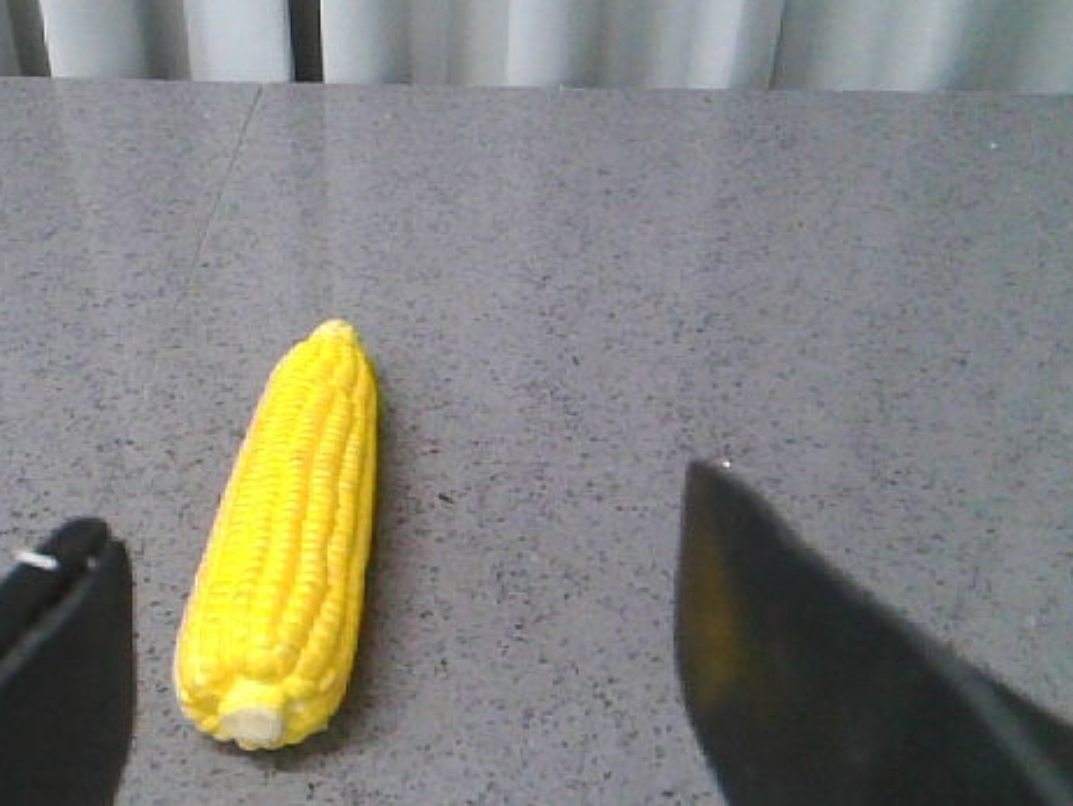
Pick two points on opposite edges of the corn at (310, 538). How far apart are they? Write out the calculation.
True size ≈ 4.7 cm
Opposite edges: (218, 516), (369, 553)
Apparent size = √((369 − 218)² + (553 − 516)²) = 155 px
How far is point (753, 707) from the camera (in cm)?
9.7
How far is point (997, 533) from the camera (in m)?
0.397
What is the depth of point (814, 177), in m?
0.611
